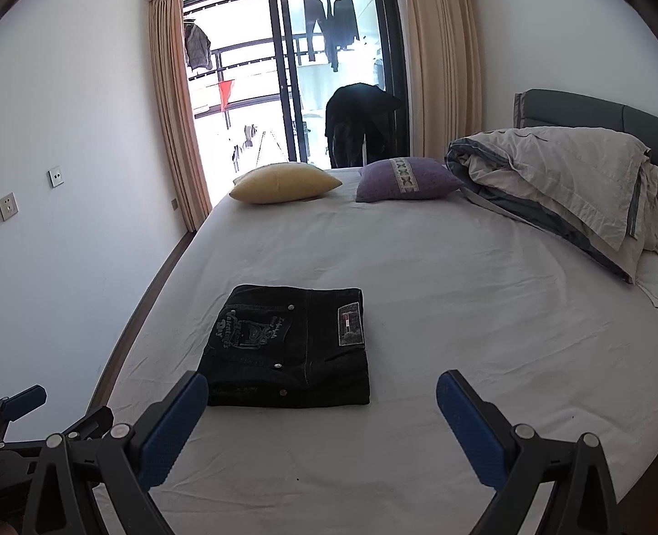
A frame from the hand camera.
### Estimate depth: the spot at (287, 142). Tell me briefly.
Approximately 257.2 cm.

### Who is nearer to the camera, the spot at (320, 161) or the spot at (84, 255)? Answer in a sentence.
The spot at (84, 255) is closer.

### In the actual world, the spot at (320, 161) is how far from the spot at (84, 255)? Tell me briefly.
Straight line: 249.6 cm.

### What's the distance from my viewpoint to the spot at (272, 226)? Tell me briefly.
Somewhere near 89.4 cm.

